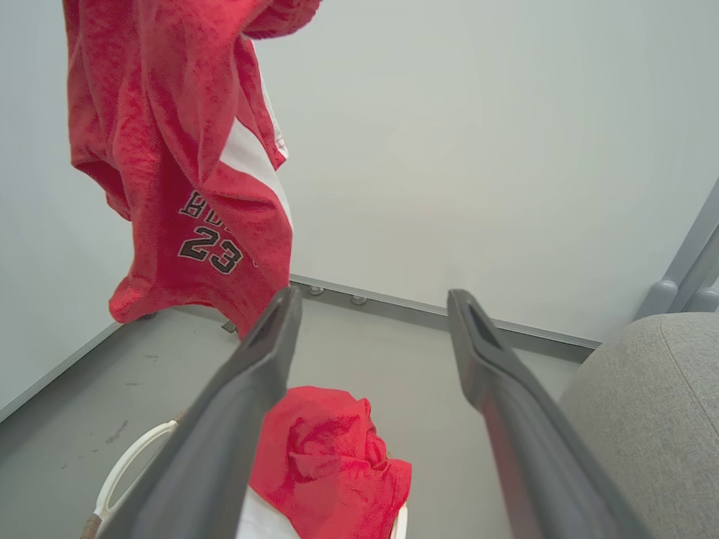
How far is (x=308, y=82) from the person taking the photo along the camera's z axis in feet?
2.008

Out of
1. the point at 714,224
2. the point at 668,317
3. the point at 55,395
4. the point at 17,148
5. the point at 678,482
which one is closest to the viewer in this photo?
the point at 678,482

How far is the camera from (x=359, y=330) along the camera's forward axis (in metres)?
0.815

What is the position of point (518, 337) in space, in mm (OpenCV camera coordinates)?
(354, 153, 813)

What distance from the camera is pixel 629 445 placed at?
31.2 cm

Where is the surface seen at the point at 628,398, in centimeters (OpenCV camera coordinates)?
(25.3, 12.2, 33.8)

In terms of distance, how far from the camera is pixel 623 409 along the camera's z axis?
337mm

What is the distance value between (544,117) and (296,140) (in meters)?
0.410

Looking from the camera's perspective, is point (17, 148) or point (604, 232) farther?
point (604, 232)

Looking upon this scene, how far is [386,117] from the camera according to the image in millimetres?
606

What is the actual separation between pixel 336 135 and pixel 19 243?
50.0 cm

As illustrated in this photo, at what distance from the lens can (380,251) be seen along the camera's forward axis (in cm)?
74.2

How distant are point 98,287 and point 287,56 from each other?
20.04 inches

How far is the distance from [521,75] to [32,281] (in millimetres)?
770

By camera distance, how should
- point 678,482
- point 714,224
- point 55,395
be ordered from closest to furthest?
point 678,482, point 714,224, point 55,395

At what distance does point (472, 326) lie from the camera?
0.091 metres

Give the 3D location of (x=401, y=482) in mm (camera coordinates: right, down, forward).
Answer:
(43, 220, 376)

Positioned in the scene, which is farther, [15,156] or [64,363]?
[64,363]

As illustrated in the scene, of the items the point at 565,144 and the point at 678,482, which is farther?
the point at 565,144

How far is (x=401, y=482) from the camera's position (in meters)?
0.376

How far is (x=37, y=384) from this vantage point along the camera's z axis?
1.830 ft

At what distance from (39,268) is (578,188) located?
83.0 cm

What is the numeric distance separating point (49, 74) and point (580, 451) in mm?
695
